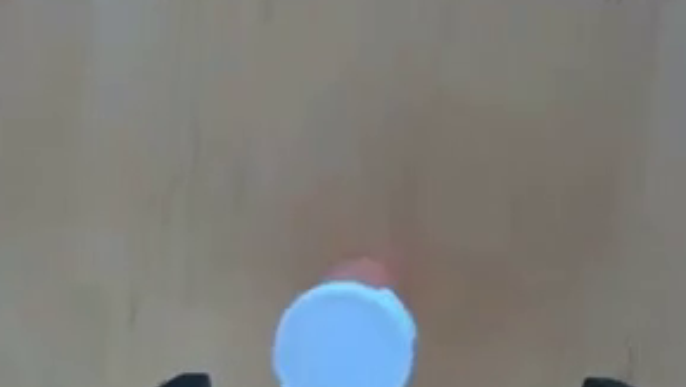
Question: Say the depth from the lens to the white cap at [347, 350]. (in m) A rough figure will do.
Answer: 0.14

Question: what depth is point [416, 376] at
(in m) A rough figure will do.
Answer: 0.20

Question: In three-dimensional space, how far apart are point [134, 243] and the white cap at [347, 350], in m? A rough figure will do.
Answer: 0.09

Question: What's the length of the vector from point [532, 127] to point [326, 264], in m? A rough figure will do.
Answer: 0.06

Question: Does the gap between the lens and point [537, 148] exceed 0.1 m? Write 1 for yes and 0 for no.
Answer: 1

